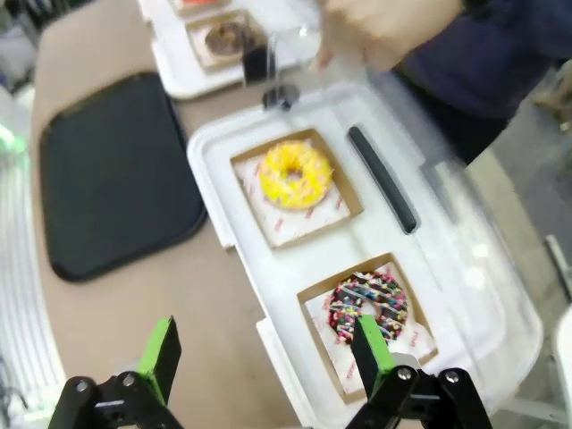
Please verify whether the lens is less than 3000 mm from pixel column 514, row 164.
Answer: Yes
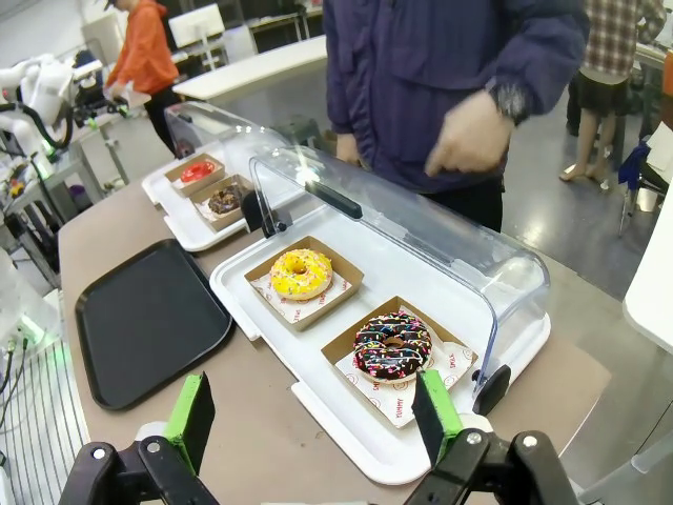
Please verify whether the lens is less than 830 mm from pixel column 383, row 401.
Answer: Yes
